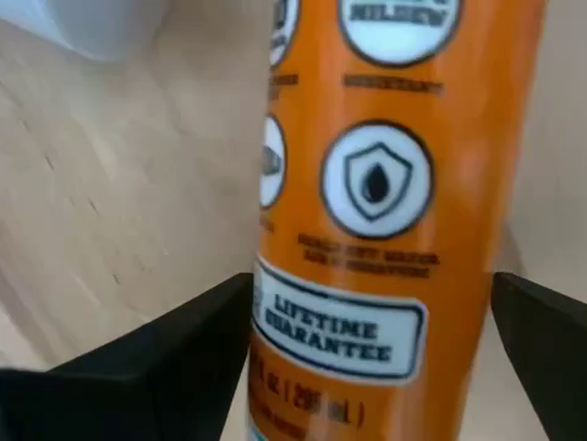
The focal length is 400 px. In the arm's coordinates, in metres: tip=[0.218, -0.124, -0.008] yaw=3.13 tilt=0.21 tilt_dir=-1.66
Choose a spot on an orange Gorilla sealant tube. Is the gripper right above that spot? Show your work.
Orange Gorilla sealant tube: pixel (401, 79)
Going straight down, the gripper lands at: (377, 293)
Offset right in the picture ≈ -0.003 m
Offset up in the picture ≈ 0.047 m
Picture right, in the arm's axes = (cos(yaw), sin(yaw)) = (cos(3.13), sin(3.13)) = (-1.000, 0.012)
Picture up, in the arm's axes = (-sin(yaw), cos(yaw)) = (-0.012, -1.000)
Move = offset right × picture right + offset up × picture up = -0.003 × (-1.000, 0.012) + 0.047 × (-0.012, -1.000) = (0.002, -0.047) m
Target = tip + move = (0.218, -0.124) + (0.002, -0.047) = (0.220, -0.171) m
Length of the move = √(0.002² + (-0.047)²) = 0.047 m
Lined up (within 0.02 m)? 0.047 ≥ 0.02, so no
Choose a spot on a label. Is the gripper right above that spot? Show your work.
Label: pixel (350, 335)
Going straight down, the gripper lands at: (377, 293)
Offset right in the picture ≈ -0.009 m
Offset up in the picture ≈ 0.007 m (measured in the arm's xy plane; from this camera angle, the point appears below the landing spot)
Picture right, in the arm's axes = (cos(yaw), sin(yaw)) = (cos(3.13), sin(3.13)) = (-1.000, 0.012)
Picture up, in the arm's axes = (-sin(yaw), cos(yaw)) = (-0.012, -1.000)
Move = offset right × picture right + offset up × picture up = -0.009 × (-1.000, 0.012) + 0.007 × (-0.012, -1.000) = (0.009, -0.007) m
Target = tip + move = (0.218, -0.124) + (0.009, -0.007) = (0.227, -0.131) m
Length of the move = √(0.009² + (-0.007)²) = 0.011 m
Lined up (within 0.02 m)? 0.011 < 0.02, so yes
